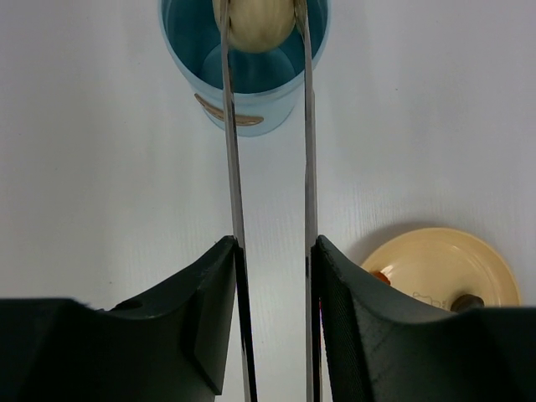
1. From the camera, how far is the plate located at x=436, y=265? Reply in plain English.
Its depth is about 36 centimeters.
2. What's the lateral misalignment of the plate relative to the jaws? Reply in plain English.
It's 18 centimeters right.
